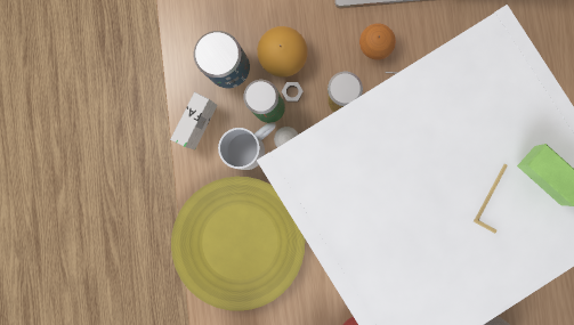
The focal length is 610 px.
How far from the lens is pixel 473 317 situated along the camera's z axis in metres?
0.614

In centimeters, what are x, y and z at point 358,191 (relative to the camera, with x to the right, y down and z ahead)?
(7.4, 2.9, 62.7)

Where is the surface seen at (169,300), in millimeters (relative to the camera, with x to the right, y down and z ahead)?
(-325, 385, 1756)

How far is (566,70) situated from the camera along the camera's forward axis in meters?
1.027

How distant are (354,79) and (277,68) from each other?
144 mm

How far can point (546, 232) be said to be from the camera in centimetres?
61.2

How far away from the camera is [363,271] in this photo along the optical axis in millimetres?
624

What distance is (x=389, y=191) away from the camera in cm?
62.5

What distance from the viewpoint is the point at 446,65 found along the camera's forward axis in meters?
0.626

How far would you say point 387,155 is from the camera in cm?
62.7

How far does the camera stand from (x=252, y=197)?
1.048 metres

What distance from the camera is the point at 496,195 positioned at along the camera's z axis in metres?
0.617

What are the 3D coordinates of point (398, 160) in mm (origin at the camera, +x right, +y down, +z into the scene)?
(115, -2, 626)

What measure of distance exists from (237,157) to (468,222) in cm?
52.0
